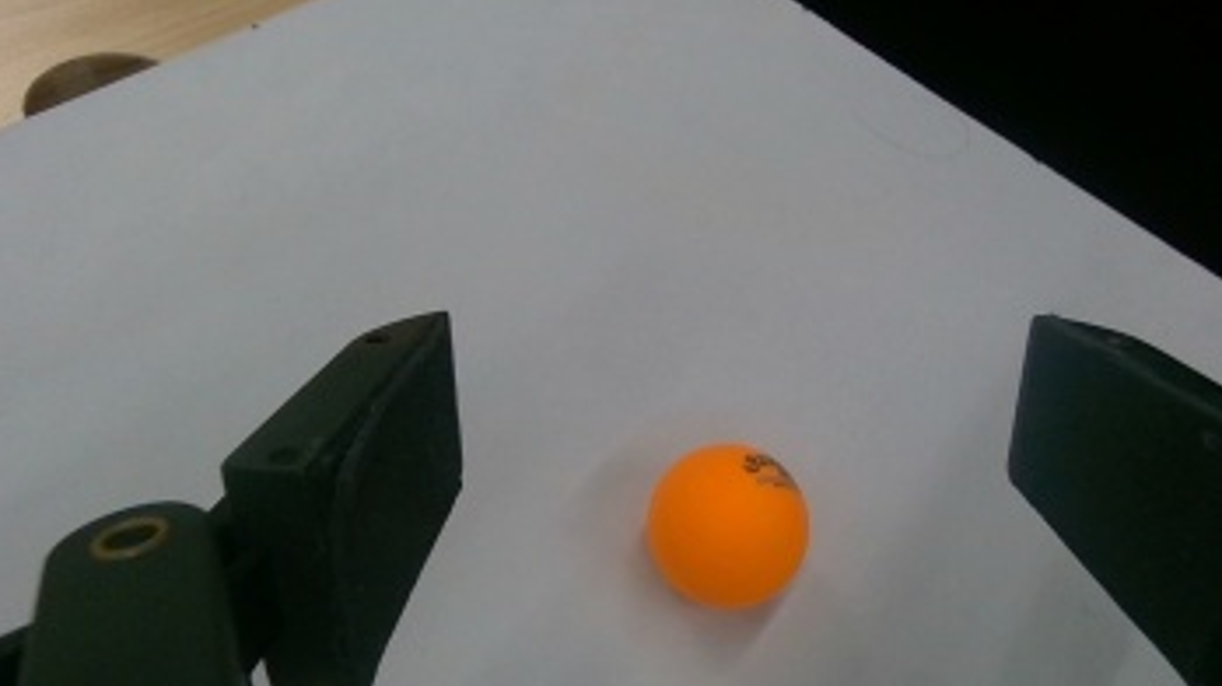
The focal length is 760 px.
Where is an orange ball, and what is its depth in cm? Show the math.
Position in the image: (726, 523)
Endpoints: (646, 528), (810, 528)
Span in the image = 810 - 646 = 164 px
True span ≈ 4.0 cm
Depth = focal length × true span / span in the image = 760 × 4.0 / 164 = 18.5 cm
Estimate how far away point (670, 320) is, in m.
0.24
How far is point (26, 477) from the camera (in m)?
0.18
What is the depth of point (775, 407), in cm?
23.5
